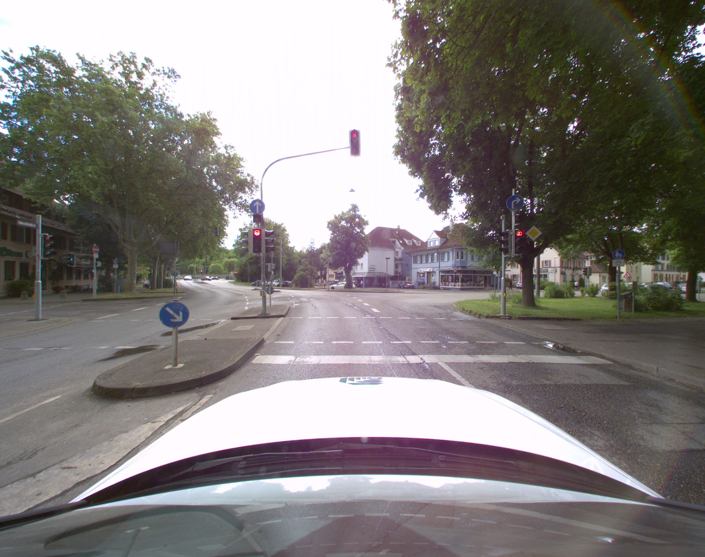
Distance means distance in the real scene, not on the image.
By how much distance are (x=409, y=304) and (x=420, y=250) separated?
37208mm

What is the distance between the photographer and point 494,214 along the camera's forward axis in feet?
47.0

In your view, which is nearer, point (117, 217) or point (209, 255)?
point (117, 217)

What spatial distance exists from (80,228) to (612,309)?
1679 inches

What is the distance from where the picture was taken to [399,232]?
65309mm

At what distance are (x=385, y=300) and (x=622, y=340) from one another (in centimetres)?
1363

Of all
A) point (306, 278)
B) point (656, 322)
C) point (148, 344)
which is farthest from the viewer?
point (306, 278)

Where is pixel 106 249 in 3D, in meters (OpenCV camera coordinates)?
(-25.95, -2.82, 27.24)

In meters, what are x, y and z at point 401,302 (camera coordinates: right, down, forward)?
(3.00, 1.70, 17.87)

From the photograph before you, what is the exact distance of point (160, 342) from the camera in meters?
6.80

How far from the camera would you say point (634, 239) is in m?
23.4

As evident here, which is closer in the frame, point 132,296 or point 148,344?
point 148,344

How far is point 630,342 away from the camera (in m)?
6.36

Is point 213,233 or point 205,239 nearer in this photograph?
point 213,233

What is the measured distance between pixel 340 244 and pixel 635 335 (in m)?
31.9

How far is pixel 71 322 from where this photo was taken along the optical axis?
393 inches

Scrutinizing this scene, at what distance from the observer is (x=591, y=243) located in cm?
2416

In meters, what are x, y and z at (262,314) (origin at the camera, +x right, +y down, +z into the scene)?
(-3.74, 1.46, 10.45)

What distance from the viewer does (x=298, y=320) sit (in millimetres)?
9544

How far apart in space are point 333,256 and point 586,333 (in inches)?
1254

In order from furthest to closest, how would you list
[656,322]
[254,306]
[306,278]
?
[306,278] → [254,306] → [656,322]

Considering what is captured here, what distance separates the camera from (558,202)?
988 centimetres

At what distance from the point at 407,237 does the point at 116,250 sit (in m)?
52.6
